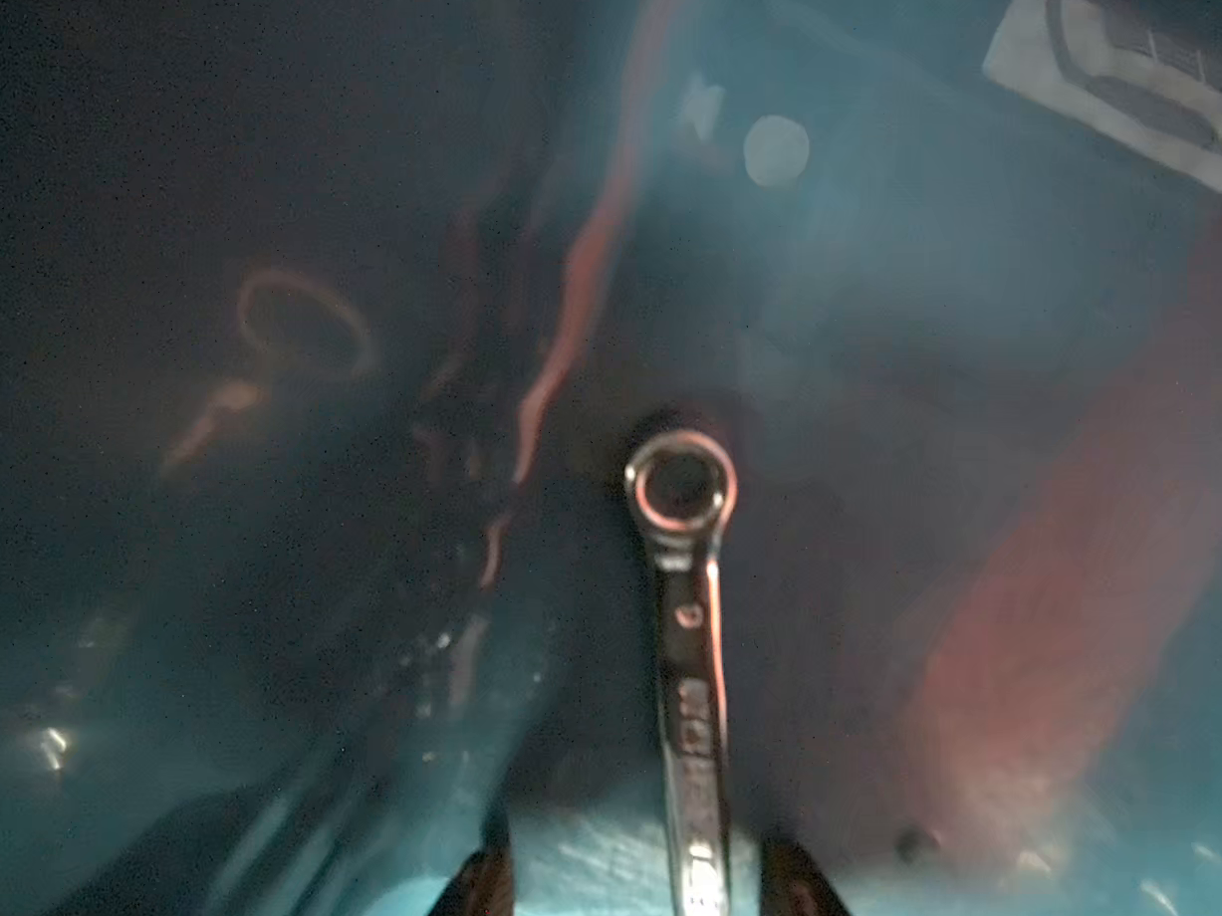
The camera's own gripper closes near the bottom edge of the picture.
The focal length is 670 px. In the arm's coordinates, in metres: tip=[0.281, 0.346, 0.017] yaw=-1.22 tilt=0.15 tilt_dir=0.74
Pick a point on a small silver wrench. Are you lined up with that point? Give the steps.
Small silver wrench: pixel (689, 749)
Where the gripper would land: (631, 886)
Offset right in the image ≈ 0.008 m
Offset up in the image ≈ 0.024 m
Image right, in the arm's axes = (cos(yaw), sin(yaw)) = (cos(-1.22), sin(-1.22)) = (0.344, -0.939)
Image up, in the arm's axes = (-sin(yaw), cos(yaw)) = (0.939, 0.344)
Move = offset right · image right + offset up · image up = 0.008 · (0.344, -0.939) + 0.024 · (0.939, 0.344) = (0.025, 0.001) m
Goal = tip + move = (0.281, 0.346) + (0.025, 0.001) = (0.306, 0.347) m
Distance to move = √(0.025² + 0.001²) = 0.025 m
Lined up (within 0.02 m)? 0.025 ≥ 0.02, so no
